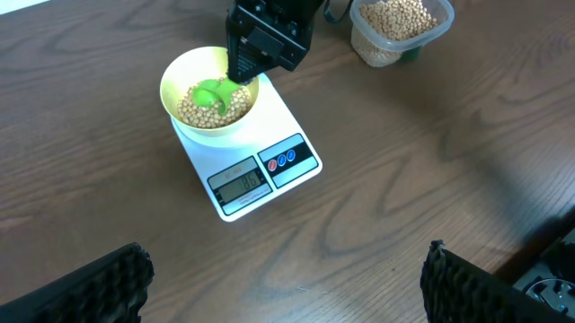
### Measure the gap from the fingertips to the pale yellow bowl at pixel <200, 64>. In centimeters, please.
The fingertips are 34.5 cm from the pale yellow bowl at pixel <200, 64>.

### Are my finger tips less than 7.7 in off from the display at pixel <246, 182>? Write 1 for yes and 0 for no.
0

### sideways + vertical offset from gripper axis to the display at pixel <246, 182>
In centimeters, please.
Aligning the claw with the display at pixel <246, 182> in the end effector's frame takes 5.5 cm left and 11.6 cm down.

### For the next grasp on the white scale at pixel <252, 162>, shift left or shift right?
It's left for the white scale at pixel <252, 162>.

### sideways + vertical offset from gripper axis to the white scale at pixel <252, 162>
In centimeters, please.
To center the white scale at pixel <252, 162> on the tool axis, the gripper moves 4.8 cm left and 9.6 cm down.

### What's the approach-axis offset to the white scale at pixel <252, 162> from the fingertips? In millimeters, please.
About 271 mm, forward only.

